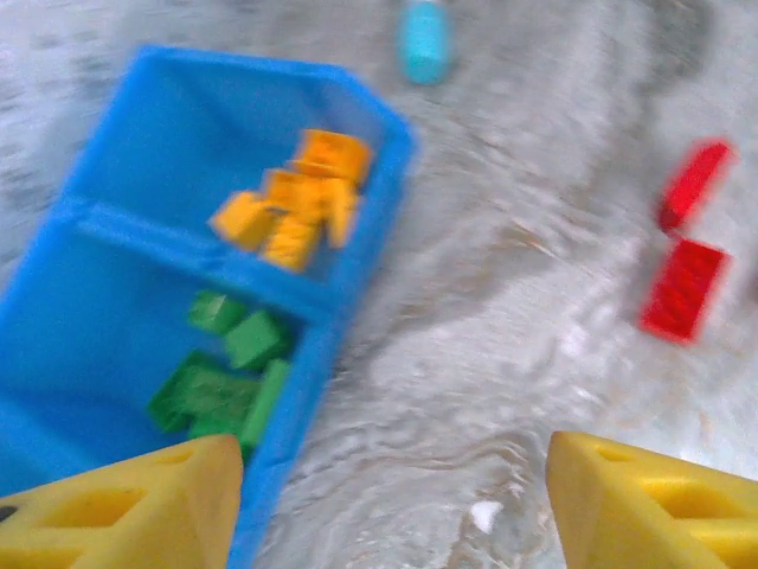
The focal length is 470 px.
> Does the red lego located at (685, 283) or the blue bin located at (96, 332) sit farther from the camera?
blue bin
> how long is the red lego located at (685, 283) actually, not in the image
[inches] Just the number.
2.6
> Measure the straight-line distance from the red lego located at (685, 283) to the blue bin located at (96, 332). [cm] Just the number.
46.3
